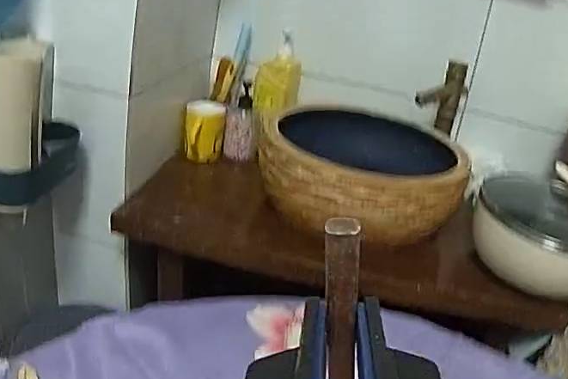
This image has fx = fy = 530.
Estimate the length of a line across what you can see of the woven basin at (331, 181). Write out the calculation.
True size: about 34.6 cm
Opposite edges: (258, 155), (463, 195)
Size in the image = sqrt((463 - 258)^2 + (195 - 155)^2) = 209 px
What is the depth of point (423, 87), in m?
1.152
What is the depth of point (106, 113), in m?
0.824
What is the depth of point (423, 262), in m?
0.868
